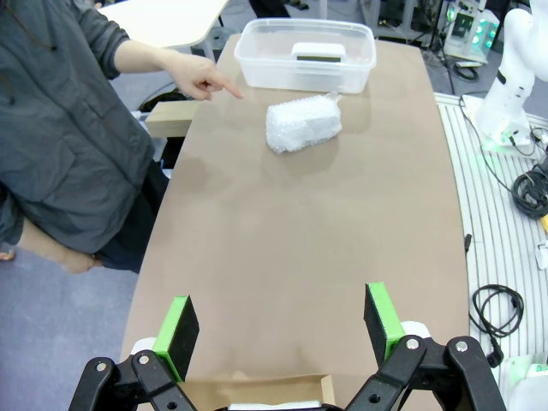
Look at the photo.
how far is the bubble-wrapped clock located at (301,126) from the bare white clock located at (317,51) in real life Around 26.3 cm
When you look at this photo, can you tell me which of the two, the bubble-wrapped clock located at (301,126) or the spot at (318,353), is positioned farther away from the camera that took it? The bubble-wrapped clock located at (301,126)
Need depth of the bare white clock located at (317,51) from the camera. Around 69.5 cm
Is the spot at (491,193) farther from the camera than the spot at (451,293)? Yes
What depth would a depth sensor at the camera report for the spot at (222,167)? Around 63.0 cm
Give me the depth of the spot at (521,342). Around 51.9 cm
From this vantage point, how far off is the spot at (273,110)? Around 59.1 cm
